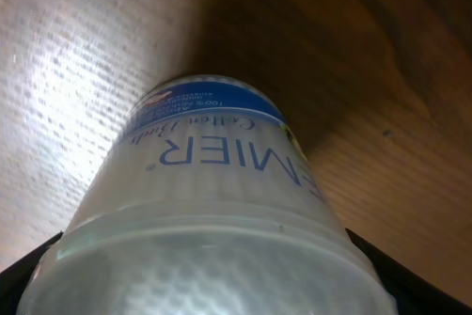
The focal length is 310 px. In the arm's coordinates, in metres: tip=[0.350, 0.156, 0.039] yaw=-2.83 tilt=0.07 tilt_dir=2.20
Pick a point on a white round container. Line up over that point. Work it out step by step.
White round container: at (205, 237)
Where the gripper would land: (197, 169)
Error right in the image: about 0.002 m
Error up in the image: about 0.034 m (measured in the arm's xy plane; from this camera angle, the point appears below the landing spot)
Image right, in the arm's axes = (cos(yaw), sin(yaw)) = (cos(-2.83), sin(-2.83)) = (-0.952, -0.307)
Image up, in the arm's axes = (-sin(yaw), cos(yaw)) = (0.307, -0.952)
Move = error right * image right + error up * image up = 0.002 * (-0.952, -0.307) + 0.034 * (0.307, -0.952) = (0.009, -0.033) m
Target = tip + move = (0.350, 0.156) + (0.009, -0.033) = (0.359, 0.123) m
Length of the move = sqrt(0.009^2 + (-0.033)^2) = 0.034 m
Lined up before moving (within 0.02 m)? 0.034 >= 0.02, so no
